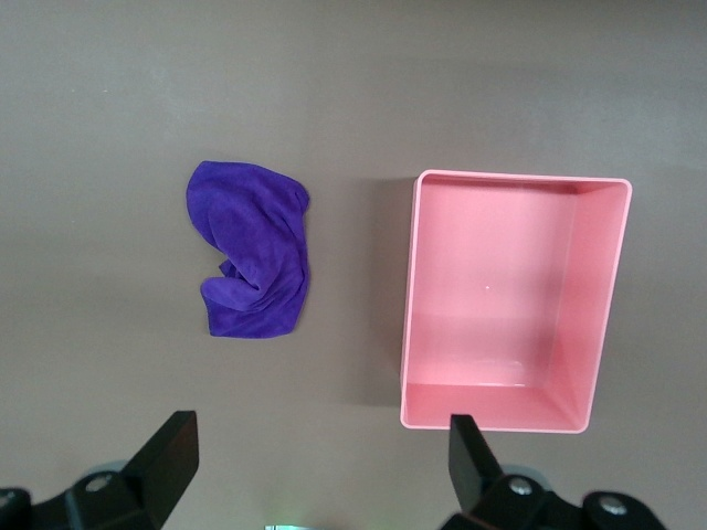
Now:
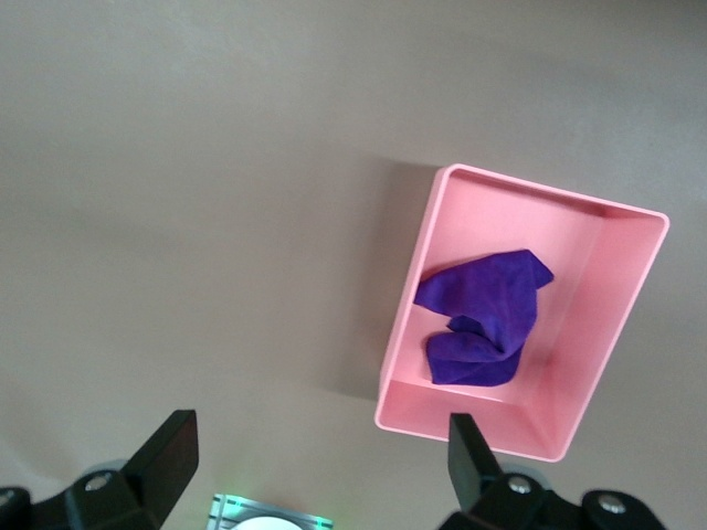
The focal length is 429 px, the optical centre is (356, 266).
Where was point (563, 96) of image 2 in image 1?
[514, 94]
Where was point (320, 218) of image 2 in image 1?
[317, 243]
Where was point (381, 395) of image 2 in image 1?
[403, 398]
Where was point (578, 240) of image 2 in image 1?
[558, 219]
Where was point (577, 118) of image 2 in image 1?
[531, 111]
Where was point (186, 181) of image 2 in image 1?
[191, 233]
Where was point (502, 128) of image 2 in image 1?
[465, 132]
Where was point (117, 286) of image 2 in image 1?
[144, 340]
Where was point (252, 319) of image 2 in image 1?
[271, 349]
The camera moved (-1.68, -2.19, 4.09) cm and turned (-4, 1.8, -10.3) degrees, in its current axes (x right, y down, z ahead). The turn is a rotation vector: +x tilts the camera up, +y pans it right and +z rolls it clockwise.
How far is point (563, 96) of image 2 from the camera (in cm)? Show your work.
Match in image 1: (514, 94)
Lens distortion: small
Corrected for the turn = (514, 94) rotated by (4, -1.8, 10.3) degrees = (534, 92)
Disparity in x = 534 - 563 = -29 px
Pixels from centre = 534 - 356 = 178 px
Depth = (focal length · move right - pixels from centre · move ahead) / disparity = (429 · (-1.68) - 178 · 4.09) / (-29) = (-720.72 - 728.02) / (-29) = -1448.74 / (-29) = 50.0 cm
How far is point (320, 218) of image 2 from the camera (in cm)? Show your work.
Match in image 1: (317, 243)
Lens distortion: small
Corrected for the turn = (317, 243) rotated by (4, -1.8, 10.3) degrees = (311, 205)
Disparity in y = 205 - 218 = -13 px
Pixels from centre = 205 - 266 = -61 px
Depth = (focal length · move down - pixels from centre · move ahead) / disparity = (429 · (-2.19) - (-61) · 4.09) / (-13) = (-939.51 - (-249.49)) / (-13) = -690.02 / (-13) = 53.1 cm
